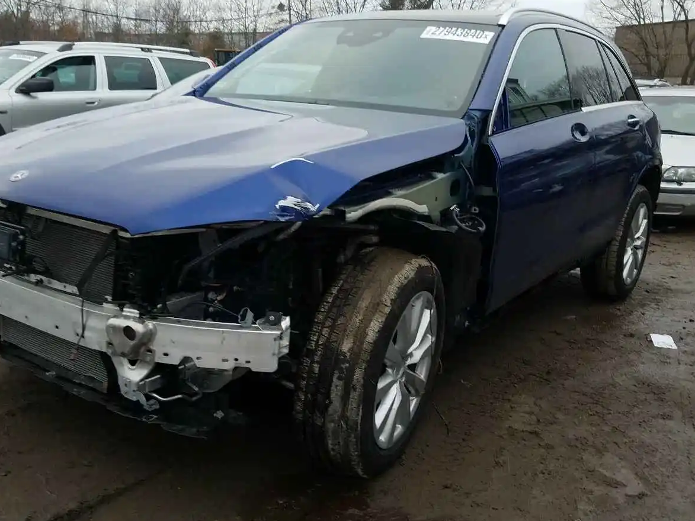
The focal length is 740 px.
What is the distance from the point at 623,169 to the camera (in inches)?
194

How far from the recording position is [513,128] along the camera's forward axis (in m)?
3.63

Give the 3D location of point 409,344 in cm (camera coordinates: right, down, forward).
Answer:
(25, 34, 304)

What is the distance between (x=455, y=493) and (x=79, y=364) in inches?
61.2

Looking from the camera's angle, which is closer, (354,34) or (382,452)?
(382,452)

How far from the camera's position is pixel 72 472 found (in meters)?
2.91

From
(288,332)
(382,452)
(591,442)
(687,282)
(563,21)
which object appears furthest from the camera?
(687,282)

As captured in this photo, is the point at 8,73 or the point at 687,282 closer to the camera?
the point at 687,282

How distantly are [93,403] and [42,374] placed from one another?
0.59 m

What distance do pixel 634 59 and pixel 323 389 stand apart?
4431 cm

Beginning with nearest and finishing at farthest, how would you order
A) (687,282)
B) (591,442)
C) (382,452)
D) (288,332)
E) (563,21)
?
(288,332) → (382,452) → (591,442) → (563,21) → (687,282)

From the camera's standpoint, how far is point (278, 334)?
243 centimetres

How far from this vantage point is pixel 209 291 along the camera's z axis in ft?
8.41

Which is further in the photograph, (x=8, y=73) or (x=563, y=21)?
(x=8, y=73)

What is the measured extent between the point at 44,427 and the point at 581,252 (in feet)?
10.3

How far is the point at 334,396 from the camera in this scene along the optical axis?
2.63 m

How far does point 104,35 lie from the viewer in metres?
50.7

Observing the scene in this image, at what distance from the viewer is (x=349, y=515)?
2816mm

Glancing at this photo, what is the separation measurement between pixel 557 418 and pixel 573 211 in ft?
3.86

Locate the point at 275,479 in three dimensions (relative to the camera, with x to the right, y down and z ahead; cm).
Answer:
(-29, 88, 299)

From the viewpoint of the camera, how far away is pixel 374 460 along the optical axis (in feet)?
9.43

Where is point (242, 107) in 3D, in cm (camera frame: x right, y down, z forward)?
(-51, -75, 361)

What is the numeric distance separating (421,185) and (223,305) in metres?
0.98
